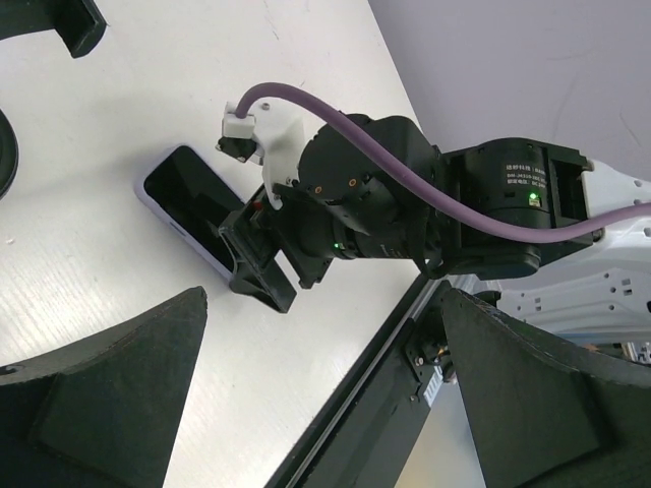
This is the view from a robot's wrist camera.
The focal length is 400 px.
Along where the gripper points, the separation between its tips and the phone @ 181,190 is 19.5 cm.
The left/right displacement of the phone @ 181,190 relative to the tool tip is 13.4 cm left.
